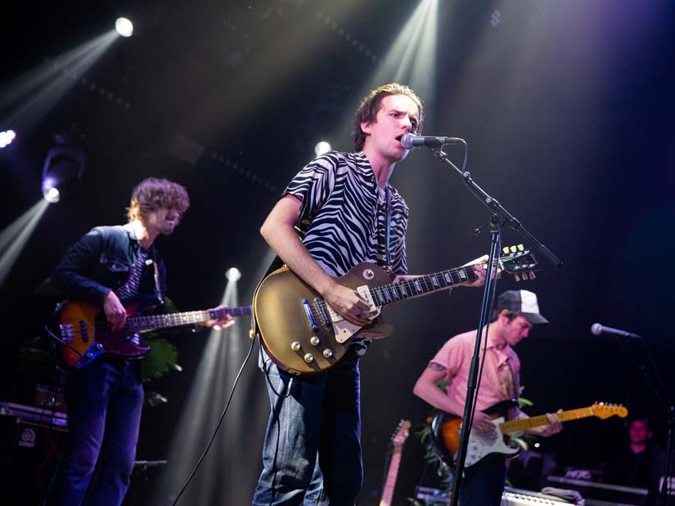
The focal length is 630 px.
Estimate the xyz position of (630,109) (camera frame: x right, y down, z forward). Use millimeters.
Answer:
(3674, -1796, 7769)

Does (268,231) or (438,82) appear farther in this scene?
(438,82)

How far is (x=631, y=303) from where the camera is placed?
7.82m

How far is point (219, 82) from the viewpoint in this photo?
7.02 metres

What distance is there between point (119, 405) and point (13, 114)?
3367 millimetres

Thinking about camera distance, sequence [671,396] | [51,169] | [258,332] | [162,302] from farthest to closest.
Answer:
1. [671,396]
2. [51,169]
3. [162,302]
4. [258,332]

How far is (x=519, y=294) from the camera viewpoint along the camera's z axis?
233 inches

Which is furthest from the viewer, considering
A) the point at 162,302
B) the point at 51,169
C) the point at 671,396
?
the point at 671,396

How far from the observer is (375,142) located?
3039mm

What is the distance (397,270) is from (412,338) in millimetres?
5884

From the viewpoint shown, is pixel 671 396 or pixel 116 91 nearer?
pixel 116 91

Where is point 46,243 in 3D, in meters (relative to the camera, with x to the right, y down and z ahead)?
(-3.09, -0.10, 6.75)

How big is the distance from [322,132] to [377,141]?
5.05m

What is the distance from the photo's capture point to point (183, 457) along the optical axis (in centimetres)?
718

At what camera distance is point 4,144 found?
236 inches

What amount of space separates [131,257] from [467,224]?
16.9ft

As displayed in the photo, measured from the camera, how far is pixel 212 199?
7866 millimetres

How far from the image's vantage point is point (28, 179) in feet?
21.1

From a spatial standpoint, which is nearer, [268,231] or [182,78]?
[268,231]

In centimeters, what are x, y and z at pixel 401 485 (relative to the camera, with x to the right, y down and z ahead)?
(82, 298, 804)

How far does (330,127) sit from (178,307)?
294 centimetres

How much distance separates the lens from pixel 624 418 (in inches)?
315

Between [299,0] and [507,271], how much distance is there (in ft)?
15.1
